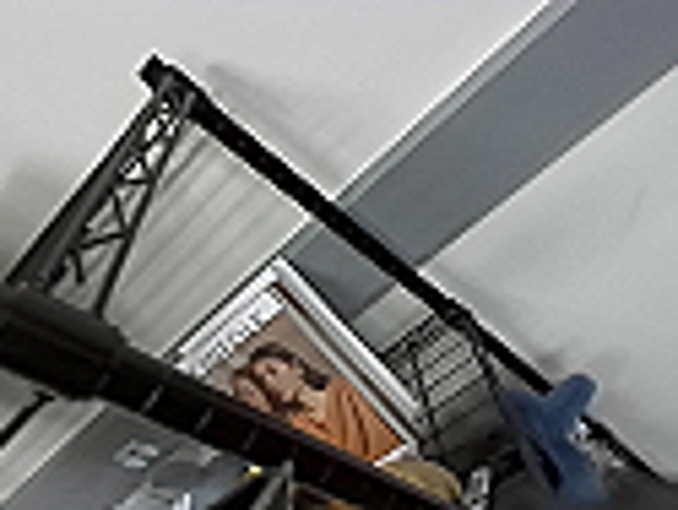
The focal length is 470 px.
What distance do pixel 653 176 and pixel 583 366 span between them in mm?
346

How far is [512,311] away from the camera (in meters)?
0.700

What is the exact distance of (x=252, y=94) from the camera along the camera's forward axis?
502mm

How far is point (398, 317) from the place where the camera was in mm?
685

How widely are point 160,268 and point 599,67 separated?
55.8cm

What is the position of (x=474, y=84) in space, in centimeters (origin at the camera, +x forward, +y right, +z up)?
(47.8, 13.9, 17.5)

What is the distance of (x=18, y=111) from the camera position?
507 mm

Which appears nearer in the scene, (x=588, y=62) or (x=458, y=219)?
(x=588, y=62)

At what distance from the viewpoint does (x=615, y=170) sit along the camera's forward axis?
0.559m

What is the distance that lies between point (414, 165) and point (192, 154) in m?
0.248

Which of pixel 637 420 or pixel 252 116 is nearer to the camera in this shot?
pixel 252 116

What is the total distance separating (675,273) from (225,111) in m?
0.654

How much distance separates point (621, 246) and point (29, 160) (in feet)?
2.413

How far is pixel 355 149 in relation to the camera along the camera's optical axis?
535 millimetres

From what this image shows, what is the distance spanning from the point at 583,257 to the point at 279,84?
0.462 metres

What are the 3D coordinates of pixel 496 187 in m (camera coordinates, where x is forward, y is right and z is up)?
(0.548, 0.186, 0.080)

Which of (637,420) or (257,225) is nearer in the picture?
(257,225)

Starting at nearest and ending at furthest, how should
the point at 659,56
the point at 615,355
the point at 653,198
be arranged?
the point at 659,56 < the point at 653,198 < the point at 615,355

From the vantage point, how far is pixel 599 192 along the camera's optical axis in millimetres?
576

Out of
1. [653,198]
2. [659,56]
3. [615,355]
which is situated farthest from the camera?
[615,355]

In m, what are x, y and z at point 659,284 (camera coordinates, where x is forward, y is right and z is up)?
(0.670, 0.476, -0.044)

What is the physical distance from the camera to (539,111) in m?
0.492

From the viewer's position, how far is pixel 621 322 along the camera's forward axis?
0.712 metres
